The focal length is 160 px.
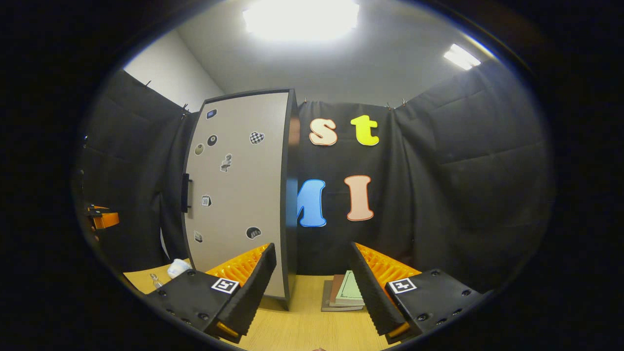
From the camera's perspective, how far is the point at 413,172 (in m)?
0.774

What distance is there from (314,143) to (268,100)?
1.919 ft

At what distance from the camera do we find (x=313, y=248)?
0.878 m

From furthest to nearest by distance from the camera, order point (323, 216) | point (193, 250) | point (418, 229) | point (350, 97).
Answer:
point (350, 97) → point (323, 216) → point (418, 229) → point (193, 250)

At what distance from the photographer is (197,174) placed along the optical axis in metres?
0.430

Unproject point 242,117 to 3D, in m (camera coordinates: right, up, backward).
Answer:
(-0.245, 0.231, -0.476)

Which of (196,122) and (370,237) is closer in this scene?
(196,122)

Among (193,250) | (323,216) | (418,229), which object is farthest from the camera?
(323,216)

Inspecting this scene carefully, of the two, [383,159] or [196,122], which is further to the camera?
[383,159]

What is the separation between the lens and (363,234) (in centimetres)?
86.4

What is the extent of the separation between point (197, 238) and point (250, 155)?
1.234 feet

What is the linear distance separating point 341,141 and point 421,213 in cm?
73.3

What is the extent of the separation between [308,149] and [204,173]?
720 millimetres

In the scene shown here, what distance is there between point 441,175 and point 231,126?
97.2 cm

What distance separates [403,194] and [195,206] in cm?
102.0

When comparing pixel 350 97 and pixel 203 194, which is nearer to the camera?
pixel 203 194

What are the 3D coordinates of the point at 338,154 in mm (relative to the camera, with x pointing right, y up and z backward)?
(177, 158, -1017)

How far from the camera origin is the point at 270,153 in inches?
17.88

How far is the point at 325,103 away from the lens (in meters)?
1.152

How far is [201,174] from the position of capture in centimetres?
43.1

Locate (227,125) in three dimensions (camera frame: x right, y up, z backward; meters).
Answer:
(-0.296, 0.201, -0.468)

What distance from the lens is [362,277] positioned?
8.9cm

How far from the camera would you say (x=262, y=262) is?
0.326ft
